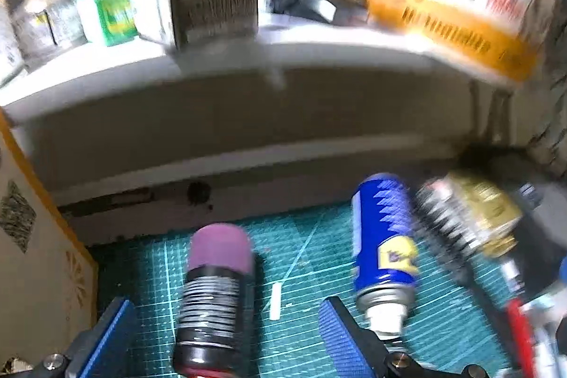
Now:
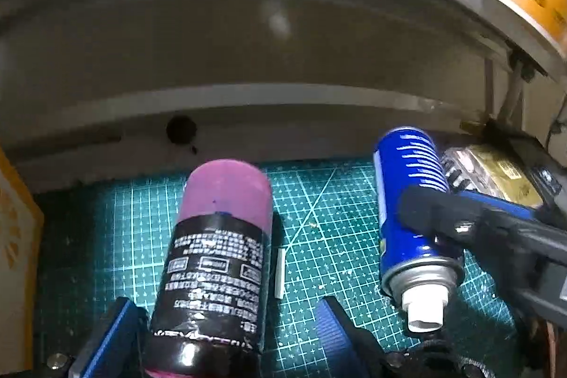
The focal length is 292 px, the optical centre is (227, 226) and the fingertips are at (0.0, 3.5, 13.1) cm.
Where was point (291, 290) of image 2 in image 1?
[285, 313]
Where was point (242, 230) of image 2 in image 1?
[229, 275]
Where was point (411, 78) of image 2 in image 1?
[395, 120]
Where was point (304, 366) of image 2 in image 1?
[295, 367]
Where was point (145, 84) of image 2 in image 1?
[165, 156]
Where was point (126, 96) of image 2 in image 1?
[150, 168]
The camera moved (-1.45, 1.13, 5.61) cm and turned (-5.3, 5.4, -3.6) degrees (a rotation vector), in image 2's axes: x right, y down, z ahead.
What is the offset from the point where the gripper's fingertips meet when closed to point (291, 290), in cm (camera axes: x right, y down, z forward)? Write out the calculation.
In image 1: (285, 313)
Lens distortion: small
Corrected for the turn = (285, 313) rotated by (5.3, -5.4, 3.6) degrees = (251, 286)
Shift in x = 251 - 291 = -40 px
Pixels from centre = 251 - 227 = 24 px
Depth = (focal length * move right - pixels from centre * move ahead) / shift = (292 * (-1.45) - 24 * 5.61) / (-40) = (-423.4 - 134.64) / (-40) = -558.04 / (-40) = 14.0 cm
Right of the camera ≈ 3.2 cm
Down from the camera ≈ 3.2 cm
From the fingertips = (right, down, depth) - fingertips = (3.2, 3.2, 14.0) - (0.0, 3.5, 13.1) = (3.2, -0.3, 0.9) cm
Would closing now pinch that exact spot? maybe
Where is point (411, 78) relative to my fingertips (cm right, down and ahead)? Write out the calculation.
In image 1: (395, 120)
Lens distortion: too large to triangulate
Depth ≈ 21.2 cm
Right of the camera ≈ 17.8 cm
Down from the camera ≈ -14.2 cm
From the fingertips = (right, down, depth) - fingertips = (17.8, -14.2, 21.2) - (0.0, 3.5, 13.1) = (17.8, -17.7, 8.1) cm
Would closing now pinch that exact spot? no
